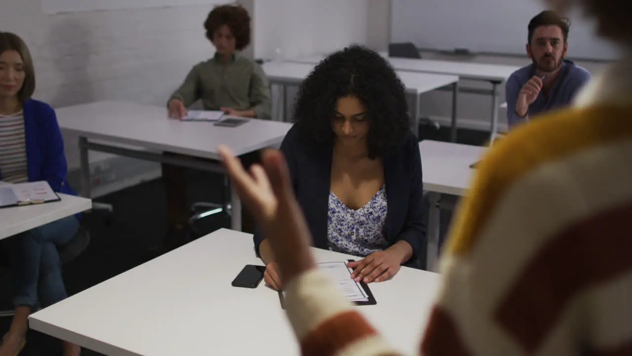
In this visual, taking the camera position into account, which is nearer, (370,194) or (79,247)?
(370,194)

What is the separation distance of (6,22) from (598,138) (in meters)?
4.00

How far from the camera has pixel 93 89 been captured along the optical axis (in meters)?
4.52

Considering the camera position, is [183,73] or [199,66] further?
[183,73]

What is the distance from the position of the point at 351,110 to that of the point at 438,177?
793 mm

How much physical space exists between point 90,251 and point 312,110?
83.8 inches

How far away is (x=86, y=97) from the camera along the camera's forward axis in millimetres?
4473

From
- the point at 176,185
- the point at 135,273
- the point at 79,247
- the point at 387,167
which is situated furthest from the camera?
the point at 176,185

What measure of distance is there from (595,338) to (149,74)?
4.77 meters

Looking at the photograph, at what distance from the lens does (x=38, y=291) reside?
8.32 feet

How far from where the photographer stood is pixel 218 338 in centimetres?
143

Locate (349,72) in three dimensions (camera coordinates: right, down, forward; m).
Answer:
(0.10, -0.32, 2.07)

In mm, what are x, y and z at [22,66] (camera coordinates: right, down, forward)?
(-1184, -447, 2779)

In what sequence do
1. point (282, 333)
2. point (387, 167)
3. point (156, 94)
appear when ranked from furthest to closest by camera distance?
1. point (156, 94)
2. point (387, 167)
3. point (282, 333)

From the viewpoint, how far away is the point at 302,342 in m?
0.59

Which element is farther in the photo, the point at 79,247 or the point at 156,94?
the point at 156,94

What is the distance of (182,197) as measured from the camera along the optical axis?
3.90 metres

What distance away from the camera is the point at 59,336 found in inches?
58.2

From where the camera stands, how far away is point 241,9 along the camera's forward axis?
419cm

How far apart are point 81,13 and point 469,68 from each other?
306 centimetres

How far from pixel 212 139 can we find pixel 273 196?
8.85 ft

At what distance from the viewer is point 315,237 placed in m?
2.09

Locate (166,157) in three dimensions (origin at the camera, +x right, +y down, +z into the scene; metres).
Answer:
(-0.77, -0.10, 3.52)
